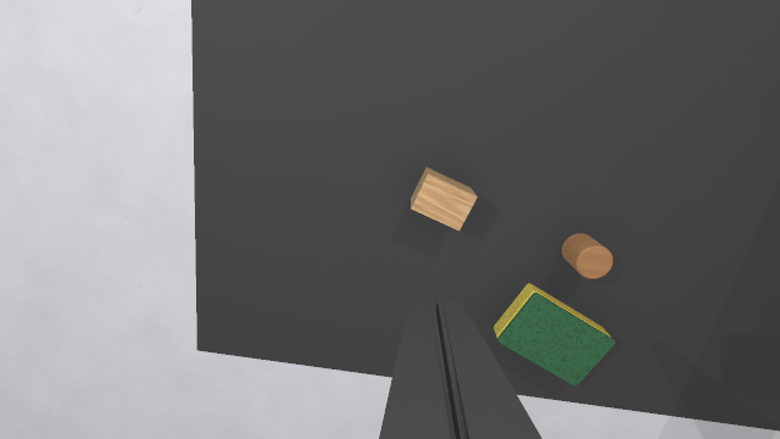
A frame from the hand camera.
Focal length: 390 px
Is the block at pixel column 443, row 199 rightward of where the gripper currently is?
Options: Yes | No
Yes
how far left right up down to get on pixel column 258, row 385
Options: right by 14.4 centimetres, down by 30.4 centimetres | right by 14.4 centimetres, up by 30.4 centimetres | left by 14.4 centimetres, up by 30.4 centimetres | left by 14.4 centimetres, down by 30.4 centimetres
left by 14.4 centimetres, down by 30.4 centimetres
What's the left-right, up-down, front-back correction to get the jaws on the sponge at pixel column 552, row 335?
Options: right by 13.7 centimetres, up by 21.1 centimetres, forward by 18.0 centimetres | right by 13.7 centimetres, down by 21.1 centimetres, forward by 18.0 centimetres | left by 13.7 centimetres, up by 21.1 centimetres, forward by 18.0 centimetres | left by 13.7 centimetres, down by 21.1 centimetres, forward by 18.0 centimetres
right by 13.7 centimetres, down by 21.1 centimetres, forward by 18.0 centimetres
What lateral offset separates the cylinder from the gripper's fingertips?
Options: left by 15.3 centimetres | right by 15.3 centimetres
right by 15.3 centimetres
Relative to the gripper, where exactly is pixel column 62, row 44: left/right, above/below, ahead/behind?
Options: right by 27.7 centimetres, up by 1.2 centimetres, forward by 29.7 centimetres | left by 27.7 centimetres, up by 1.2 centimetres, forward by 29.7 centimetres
left by 27.7 centimetres, up by 1.2 centimetres, forward by 29.7 centimetres
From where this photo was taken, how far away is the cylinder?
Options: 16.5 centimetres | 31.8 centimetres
31.8 centimetres
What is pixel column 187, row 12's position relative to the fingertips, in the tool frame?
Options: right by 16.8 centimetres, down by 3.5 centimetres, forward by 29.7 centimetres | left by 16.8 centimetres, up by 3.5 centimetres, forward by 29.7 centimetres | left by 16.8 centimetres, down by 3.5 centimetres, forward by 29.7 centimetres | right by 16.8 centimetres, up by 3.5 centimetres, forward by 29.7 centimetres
left by 16.8 centimetres, up by 3.5 centimetres, forward by 29.7 centimetres
